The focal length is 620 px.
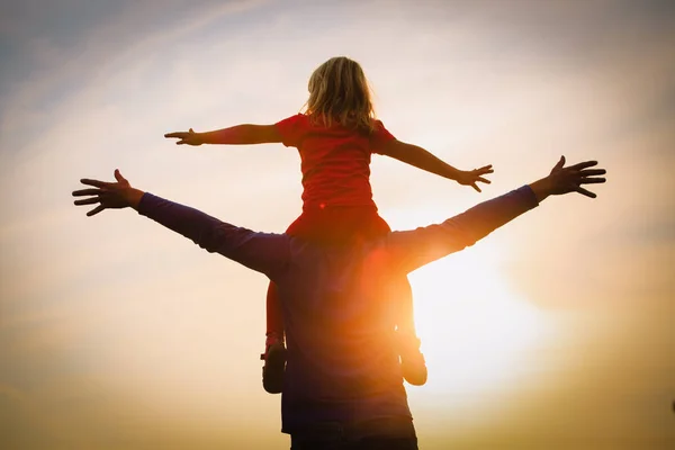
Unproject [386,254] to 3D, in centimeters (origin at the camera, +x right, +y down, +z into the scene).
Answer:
(27, 16, 343)

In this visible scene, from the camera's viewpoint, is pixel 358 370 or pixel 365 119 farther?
pixel 365 119

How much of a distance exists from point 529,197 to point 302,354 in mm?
1543

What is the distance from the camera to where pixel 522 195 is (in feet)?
11.5

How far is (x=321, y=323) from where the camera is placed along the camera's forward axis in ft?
11.0

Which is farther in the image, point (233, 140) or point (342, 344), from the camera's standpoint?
point (233, 140)

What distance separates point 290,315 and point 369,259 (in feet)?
1.77

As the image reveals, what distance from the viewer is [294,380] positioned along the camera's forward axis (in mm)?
3332

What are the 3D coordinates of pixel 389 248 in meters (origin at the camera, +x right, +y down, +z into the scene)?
(0.29, 0.13, 3.44)

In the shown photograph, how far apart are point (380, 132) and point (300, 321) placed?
1.83 metres

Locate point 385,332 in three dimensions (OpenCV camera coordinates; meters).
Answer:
(0.26, 0.58, 3.37)

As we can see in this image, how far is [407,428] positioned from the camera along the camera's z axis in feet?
10.5

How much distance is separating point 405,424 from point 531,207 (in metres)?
1.38

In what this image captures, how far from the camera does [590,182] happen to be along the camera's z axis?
11.7 feet

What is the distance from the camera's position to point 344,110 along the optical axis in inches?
177

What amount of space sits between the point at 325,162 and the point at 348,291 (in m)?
1.12

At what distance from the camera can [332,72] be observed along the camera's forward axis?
4.73 metres

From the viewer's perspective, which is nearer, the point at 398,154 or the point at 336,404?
the point at 336,404

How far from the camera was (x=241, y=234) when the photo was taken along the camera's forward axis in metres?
3.42

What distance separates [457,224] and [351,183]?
0.86 m

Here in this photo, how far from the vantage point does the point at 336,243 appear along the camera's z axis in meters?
3.55
